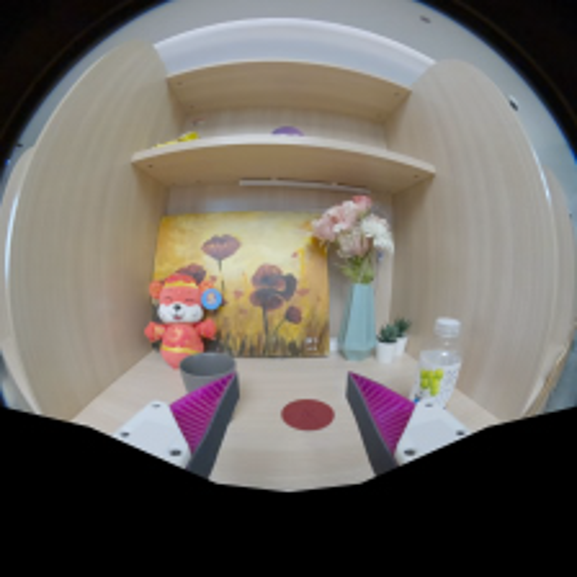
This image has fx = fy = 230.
Operator: What's the straight distance from the shelf at (284, 160) over to the spot at (382, 176)? Tell me briefly.
Robot: ~26.5 cm
Operator: Do you think the small potted plant at (392, 338) or the spot at (354, 431) is closer to the camera? Answer in a sentence.
Robot: The spot at (354, 431) is closer.
Operator: Give the pixel coordinates of a light wooden desk.
Robot: (271, 392)
Operator: Measure how far the round dark red coaster at (307, 413) and the spot at (130, 310) are from each other. Tell me briefly.
Robot: Close to 46.3 cm.
